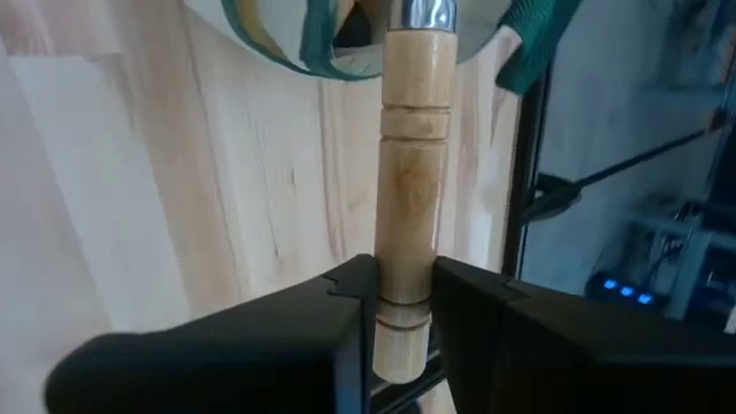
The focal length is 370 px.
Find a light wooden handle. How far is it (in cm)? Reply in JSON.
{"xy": [420, 51], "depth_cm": 7.3}
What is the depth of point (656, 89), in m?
2.644
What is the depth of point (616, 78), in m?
2.300
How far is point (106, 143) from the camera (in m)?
0.197
